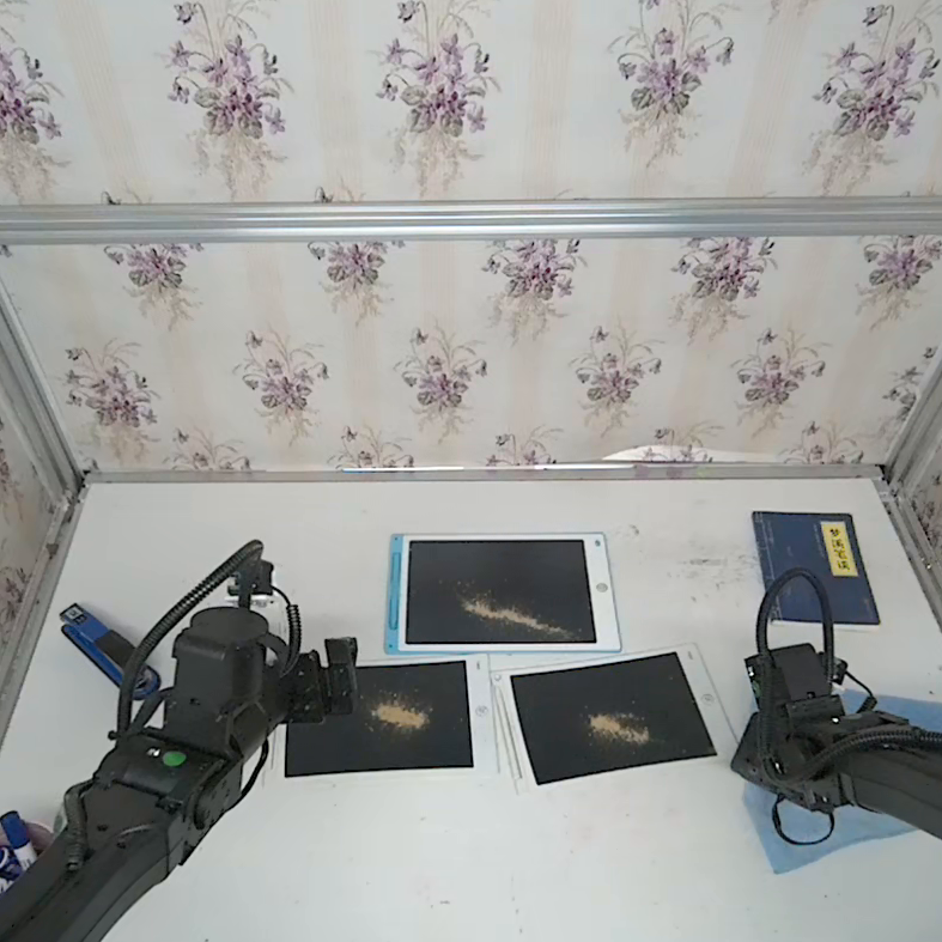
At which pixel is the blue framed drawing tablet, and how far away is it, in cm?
(449, 595), 109.8 cm
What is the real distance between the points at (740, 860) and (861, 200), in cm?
73.6
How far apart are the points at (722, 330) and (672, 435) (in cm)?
17.9
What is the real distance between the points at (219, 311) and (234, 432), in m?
0.19
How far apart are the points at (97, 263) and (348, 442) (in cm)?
38.6
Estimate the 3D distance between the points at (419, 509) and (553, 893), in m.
0.54
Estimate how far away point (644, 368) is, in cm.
117.6
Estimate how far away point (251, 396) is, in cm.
118.5
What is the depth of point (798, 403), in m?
1.21
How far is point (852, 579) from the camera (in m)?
1.11
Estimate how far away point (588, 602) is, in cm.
108.9
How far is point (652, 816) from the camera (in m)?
0.93
